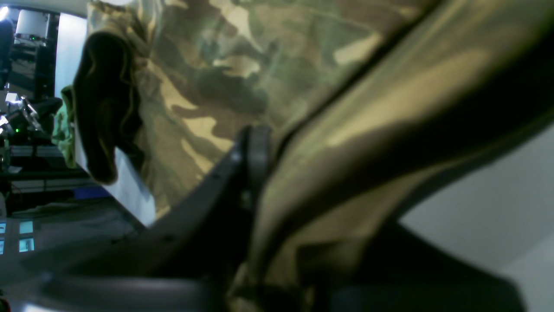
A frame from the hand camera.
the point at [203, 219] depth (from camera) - 2.5 in.
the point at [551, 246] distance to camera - 3.1 in.
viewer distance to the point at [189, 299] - 1.5 in.
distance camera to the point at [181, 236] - 2.3 in.
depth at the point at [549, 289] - 3.1 in.
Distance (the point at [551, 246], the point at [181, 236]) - 4.6 in.
